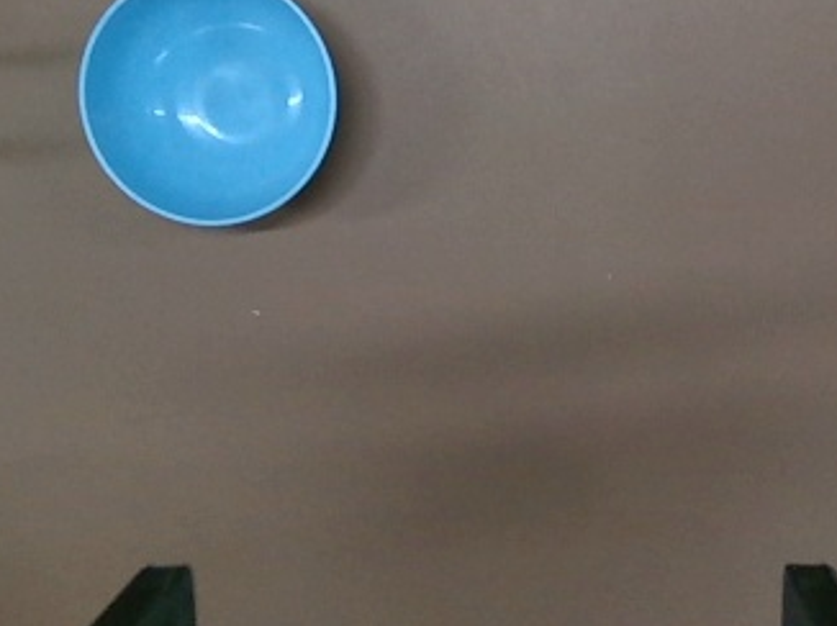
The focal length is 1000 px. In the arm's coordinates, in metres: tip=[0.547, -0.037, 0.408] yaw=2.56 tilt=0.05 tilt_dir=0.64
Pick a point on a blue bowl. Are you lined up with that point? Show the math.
Blue bowl: pixel (206, 78)
Going straight down, the gripper lands at: (550, 223)
Offset right in the image ≈ -0.187 m
Offset up in the image ≈ 0.086 m
Image right, in the arm's axes = (cos(yaw), sin(yaw)) = (cos(2.56), sin(2.56)) = (-0.836, 0.549)
Image up, in the arm's axes = (-sin(yaw), cos(yaw)) = (-0.549, -0.836)
Move = offset right · image right + offset up · image up = -0.187 · (-0.836, 0.549) + 0.086 · (-0.549, -0.836) = (0.109, -0.175) m
Target = tip + move = (0.547, -0.037) + (0.109, -0.175) = (0.656, -0.212) m
Distance to move = √(0.109² + (-0.175)²) = 0.206 m
Lined up (within 0.02 m)? 0.206 ≥ 0.02, so no
